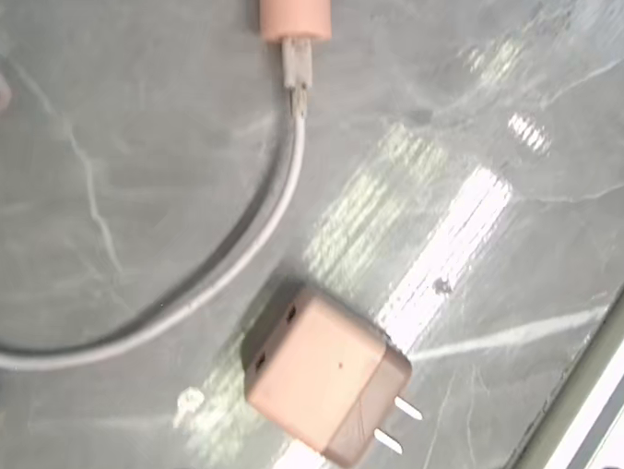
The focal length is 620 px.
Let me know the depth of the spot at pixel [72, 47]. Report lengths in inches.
8.5 in
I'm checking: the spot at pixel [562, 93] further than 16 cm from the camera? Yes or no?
yes
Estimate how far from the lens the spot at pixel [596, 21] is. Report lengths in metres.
0.239 m
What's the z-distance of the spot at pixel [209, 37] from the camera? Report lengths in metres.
0.221 m
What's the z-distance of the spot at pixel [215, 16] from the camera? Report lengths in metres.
0.220 m
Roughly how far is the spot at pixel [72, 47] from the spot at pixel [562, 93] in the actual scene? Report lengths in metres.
0.185 m
